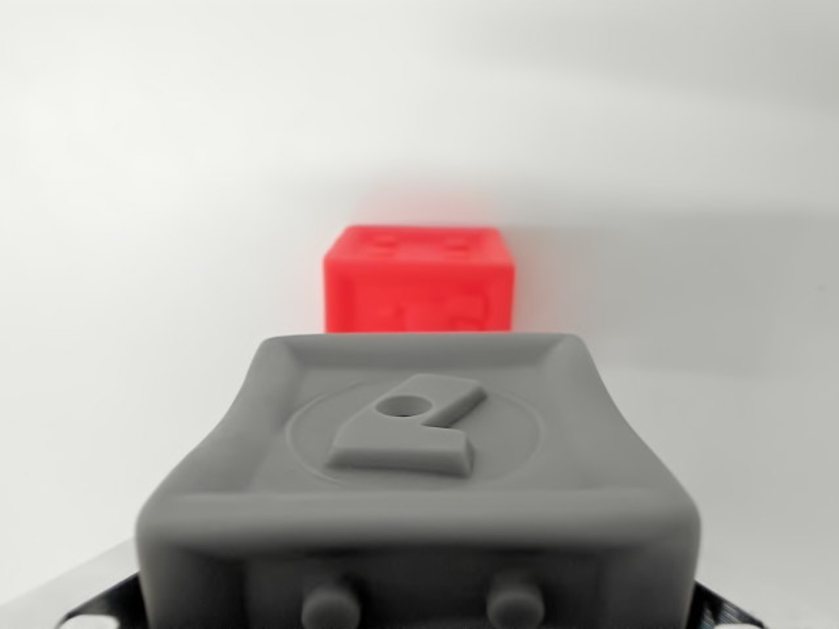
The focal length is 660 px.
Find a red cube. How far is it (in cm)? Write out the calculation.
Location: (395, 278)
Opposite edges: (325, 278), (513, 278)
Span in pixels = 513 − 325 = 188 px
Actual span ≈ 5.3 cm
Depth = focal length × actual span ÷ span in pixels = 660 × 5.3 ÷ 188 = 18.6 cm
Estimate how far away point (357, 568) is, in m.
0.07
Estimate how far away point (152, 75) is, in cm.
21.9
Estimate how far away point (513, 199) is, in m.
0.23
